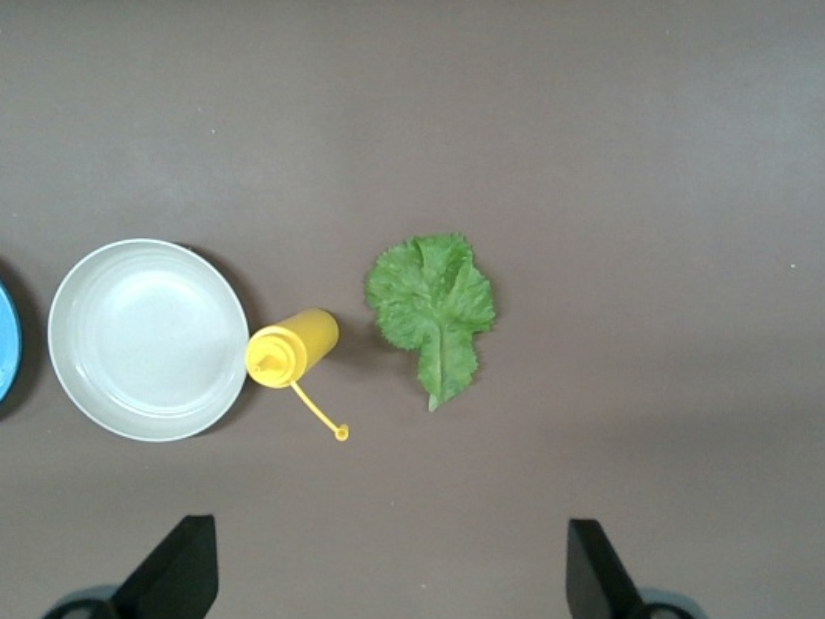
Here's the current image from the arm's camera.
### Would the gripper, opening to 19cm, be too small for the green lettuce leaf?
No

### State which way the yellow squeeze bottle must move sideways for it to be horizontally centred in the photo.
right

### Moving the yellow squeeze bottle horizontally to reach the green lettuce leaf: right or left?
right

